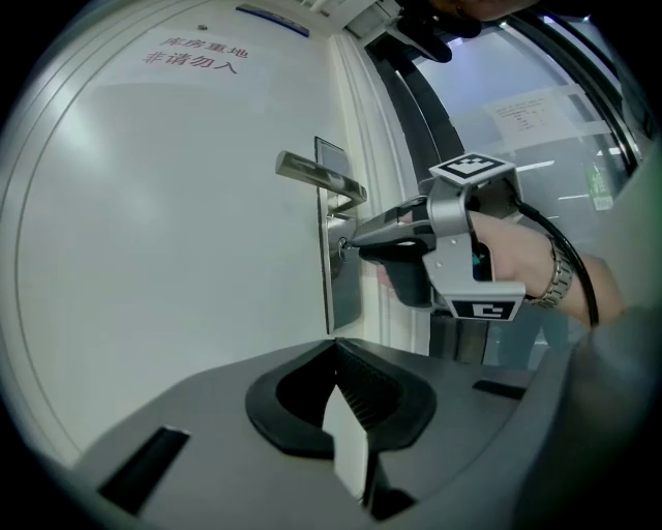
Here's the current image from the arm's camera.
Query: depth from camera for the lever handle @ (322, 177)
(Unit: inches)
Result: 6.1 inches
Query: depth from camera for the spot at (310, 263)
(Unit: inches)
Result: 8.4 inches
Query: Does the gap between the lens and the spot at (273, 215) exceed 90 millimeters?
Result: yes
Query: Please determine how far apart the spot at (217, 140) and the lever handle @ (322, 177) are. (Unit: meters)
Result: 0.145 meters
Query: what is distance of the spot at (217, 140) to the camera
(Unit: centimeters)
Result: 13.6 centimeters
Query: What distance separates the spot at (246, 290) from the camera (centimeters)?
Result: 15.9 centimeters
